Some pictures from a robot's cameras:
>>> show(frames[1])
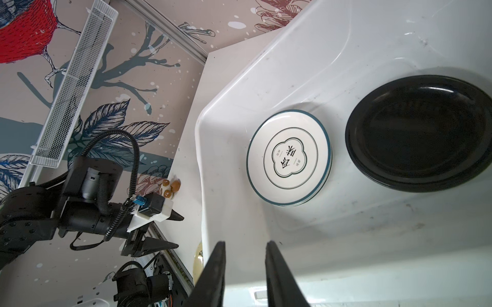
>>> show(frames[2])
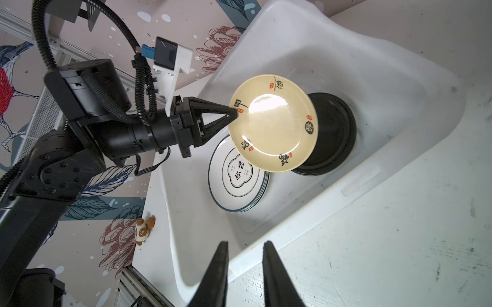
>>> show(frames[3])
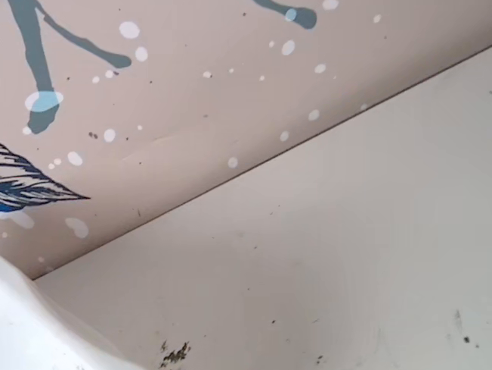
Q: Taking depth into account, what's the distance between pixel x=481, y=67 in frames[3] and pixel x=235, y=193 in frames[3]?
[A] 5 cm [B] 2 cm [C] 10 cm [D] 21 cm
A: D
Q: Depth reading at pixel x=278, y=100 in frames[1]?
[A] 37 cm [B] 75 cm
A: A
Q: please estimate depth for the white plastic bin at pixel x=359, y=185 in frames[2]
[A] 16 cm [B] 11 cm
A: A
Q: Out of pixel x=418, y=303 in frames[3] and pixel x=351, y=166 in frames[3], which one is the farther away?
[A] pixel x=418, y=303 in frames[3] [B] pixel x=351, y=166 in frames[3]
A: B
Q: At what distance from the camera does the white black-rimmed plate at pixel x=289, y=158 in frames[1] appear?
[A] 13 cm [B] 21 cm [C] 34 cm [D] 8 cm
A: C
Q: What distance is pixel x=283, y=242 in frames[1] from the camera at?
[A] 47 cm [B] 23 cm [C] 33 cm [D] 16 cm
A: C
